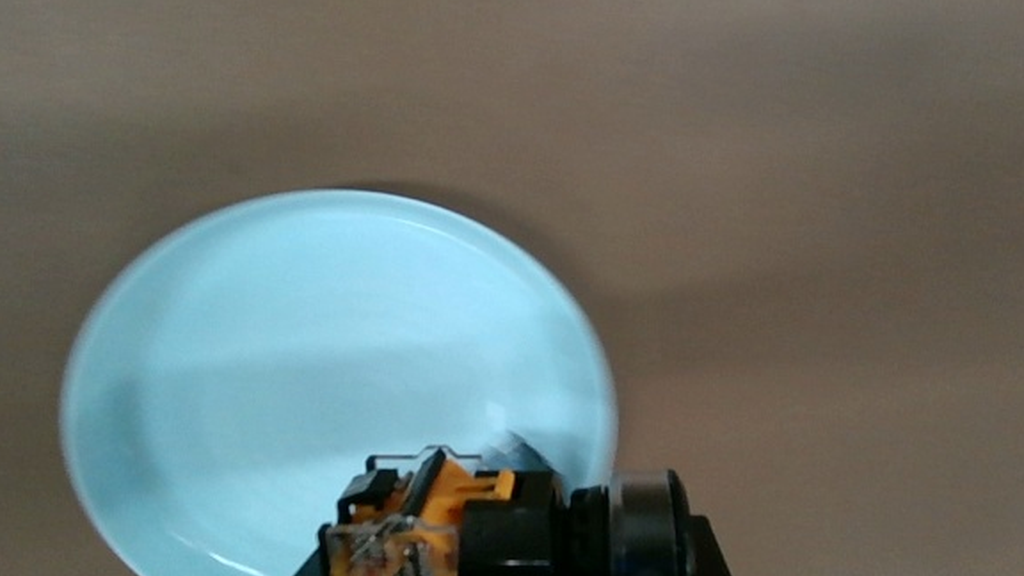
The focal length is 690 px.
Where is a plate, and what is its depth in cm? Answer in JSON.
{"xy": [299, 335], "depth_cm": 24.6}
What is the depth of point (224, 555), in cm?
26.7
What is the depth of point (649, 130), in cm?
24.5
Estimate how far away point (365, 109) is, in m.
0.23
